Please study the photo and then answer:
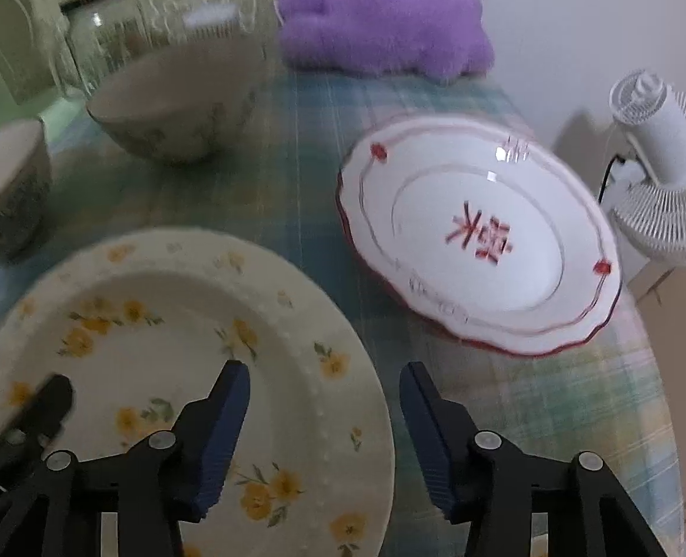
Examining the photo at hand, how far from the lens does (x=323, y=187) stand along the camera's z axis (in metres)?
0.229

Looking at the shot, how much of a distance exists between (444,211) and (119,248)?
0.186 m

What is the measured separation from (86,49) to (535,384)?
0.409 metres

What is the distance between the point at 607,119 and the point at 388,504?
69.2 centimetres

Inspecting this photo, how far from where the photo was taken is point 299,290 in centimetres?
14.9

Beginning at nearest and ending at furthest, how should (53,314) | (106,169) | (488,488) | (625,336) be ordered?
(488,488), (53,314), (625,336), (106,169)

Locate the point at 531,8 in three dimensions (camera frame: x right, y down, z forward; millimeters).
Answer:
(252, -348, 326)

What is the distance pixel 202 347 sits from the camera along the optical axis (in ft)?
0.512

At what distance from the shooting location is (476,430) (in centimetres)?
8.4

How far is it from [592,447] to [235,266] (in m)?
0.204

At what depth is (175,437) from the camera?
7.3 centimetres

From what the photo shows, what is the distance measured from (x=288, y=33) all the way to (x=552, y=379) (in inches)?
14.07

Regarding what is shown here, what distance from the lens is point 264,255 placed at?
0.159 metres

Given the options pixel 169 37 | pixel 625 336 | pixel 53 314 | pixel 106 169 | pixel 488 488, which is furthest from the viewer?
pixel 169 37

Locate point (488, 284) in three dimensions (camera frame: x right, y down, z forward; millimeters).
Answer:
(80, 3, 189)

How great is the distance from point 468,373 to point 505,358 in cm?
2.3

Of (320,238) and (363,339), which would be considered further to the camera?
(320,238)

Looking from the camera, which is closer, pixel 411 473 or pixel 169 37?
pixel 411 473

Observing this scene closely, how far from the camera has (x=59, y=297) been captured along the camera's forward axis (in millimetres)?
143

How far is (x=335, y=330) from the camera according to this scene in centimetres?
14.1

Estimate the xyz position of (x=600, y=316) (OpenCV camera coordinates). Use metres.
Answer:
(0.132, 0.019, 0.150)

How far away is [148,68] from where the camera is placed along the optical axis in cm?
21.6
